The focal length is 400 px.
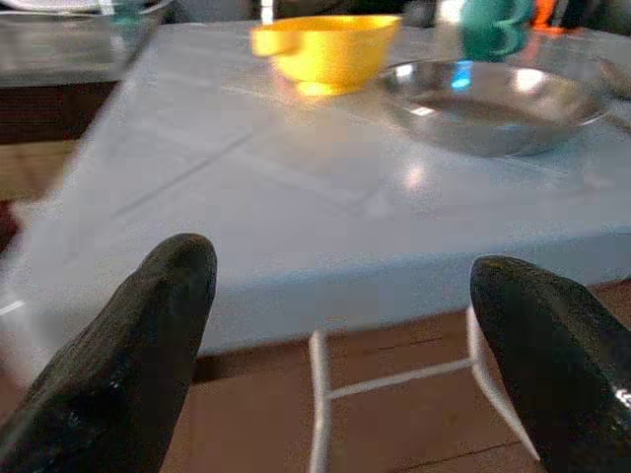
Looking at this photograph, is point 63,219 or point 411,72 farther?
point 411,72

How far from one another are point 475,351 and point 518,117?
633 millimetres

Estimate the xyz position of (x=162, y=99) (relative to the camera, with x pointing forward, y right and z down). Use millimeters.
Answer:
(370, -144, -127)

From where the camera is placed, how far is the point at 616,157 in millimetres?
270

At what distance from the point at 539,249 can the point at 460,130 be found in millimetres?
95

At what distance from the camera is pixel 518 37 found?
37.4cm

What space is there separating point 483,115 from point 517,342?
285 mm

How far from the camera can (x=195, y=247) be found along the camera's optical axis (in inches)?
3.66

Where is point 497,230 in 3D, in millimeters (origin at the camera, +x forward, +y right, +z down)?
(196, 89, -3)

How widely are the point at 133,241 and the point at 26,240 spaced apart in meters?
0.05

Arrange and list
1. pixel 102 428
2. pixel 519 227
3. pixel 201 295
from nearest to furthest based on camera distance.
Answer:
pixel 102 428 → pixel 201 295 → pixel 519 227

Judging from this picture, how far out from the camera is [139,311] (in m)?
0.07

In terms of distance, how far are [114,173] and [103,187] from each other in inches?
0.69

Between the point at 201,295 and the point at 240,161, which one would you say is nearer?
the point at 201,295

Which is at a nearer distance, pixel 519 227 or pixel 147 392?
pixel 147 392

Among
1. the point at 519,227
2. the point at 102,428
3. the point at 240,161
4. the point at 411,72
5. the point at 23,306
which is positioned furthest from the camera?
the point at 411,72

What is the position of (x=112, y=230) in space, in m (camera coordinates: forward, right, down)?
(0.194, -0.100, -0.003)

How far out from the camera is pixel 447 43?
1.356 feet

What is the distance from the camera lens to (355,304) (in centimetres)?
18.5

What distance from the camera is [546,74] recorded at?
32.4cm

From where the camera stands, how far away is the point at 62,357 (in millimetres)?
61

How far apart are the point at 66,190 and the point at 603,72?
0.47 metres

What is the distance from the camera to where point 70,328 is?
159 mm
